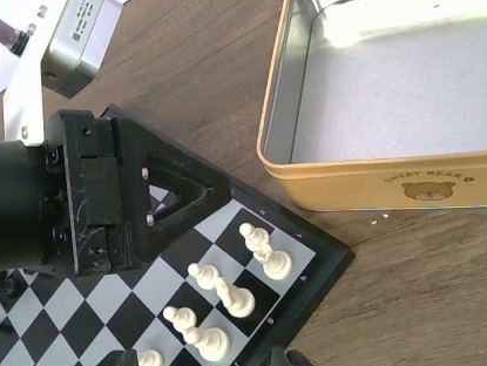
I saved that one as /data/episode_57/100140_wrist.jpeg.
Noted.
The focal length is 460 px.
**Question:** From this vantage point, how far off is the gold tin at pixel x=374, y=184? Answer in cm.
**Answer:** 26.5 centimeters

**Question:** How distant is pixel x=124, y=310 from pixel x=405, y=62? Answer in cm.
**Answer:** 26.1 centimeters

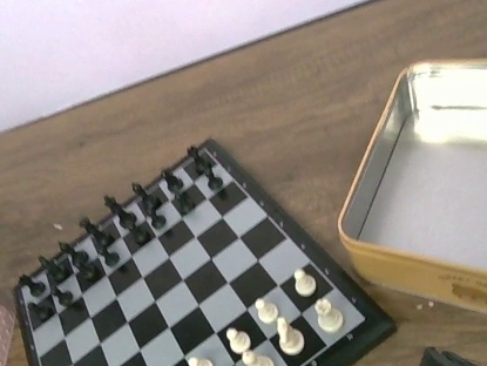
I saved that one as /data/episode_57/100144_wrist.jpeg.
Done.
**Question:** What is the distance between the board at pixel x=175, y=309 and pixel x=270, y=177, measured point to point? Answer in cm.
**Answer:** 16.3 centimeters

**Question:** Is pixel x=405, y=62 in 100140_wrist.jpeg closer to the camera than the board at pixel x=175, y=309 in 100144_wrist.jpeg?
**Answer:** yep

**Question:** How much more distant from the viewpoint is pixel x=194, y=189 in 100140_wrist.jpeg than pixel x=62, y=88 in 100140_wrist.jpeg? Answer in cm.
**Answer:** 3.3 centimeters

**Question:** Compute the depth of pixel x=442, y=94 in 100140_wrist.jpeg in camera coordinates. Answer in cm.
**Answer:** 30.7 centimeters

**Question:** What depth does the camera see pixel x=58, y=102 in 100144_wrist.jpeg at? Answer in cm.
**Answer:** 74.6 centimeters

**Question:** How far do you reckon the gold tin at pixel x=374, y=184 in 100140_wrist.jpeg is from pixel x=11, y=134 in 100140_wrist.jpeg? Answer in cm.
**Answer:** 19.2 centimeters

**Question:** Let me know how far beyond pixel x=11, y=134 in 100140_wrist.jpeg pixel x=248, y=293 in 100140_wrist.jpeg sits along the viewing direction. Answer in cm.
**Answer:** 7.3 centimeters

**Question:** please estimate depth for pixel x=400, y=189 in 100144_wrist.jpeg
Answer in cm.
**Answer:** 40.3 centimeters

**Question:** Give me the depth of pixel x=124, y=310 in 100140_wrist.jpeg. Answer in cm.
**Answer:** 31.6 centimeters

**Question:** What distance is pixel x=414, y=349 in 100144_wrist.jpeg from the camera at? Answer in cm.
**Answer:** 32.1 centimeters

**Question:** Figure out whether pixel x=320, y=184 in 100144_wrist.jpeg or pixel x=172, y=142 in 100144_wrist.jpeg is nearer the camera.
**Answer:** pixel x=320, y=184 in 100144_wrist.jpeg

